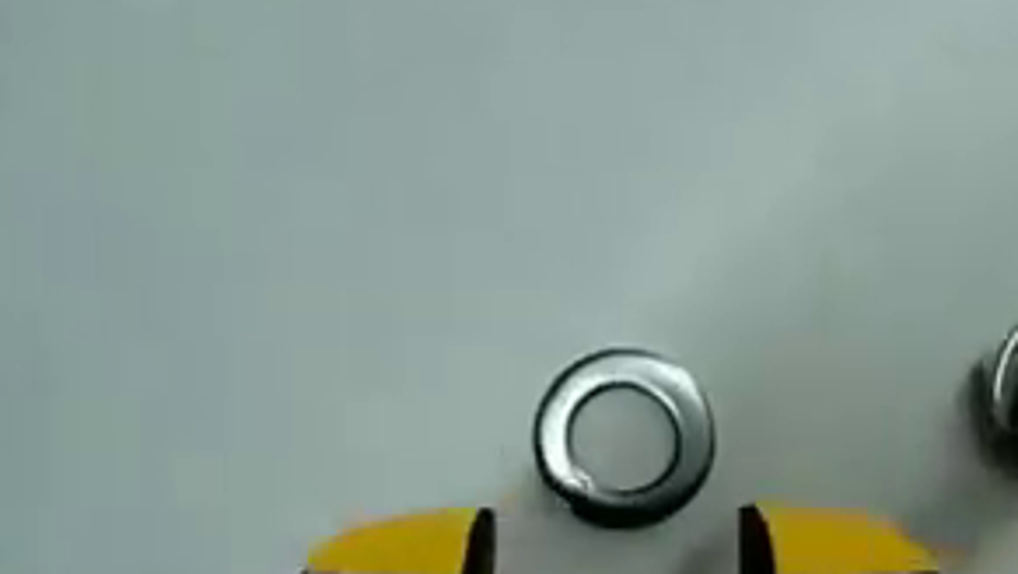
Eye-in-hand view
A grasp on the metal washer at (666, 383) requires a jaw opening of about 4cm.
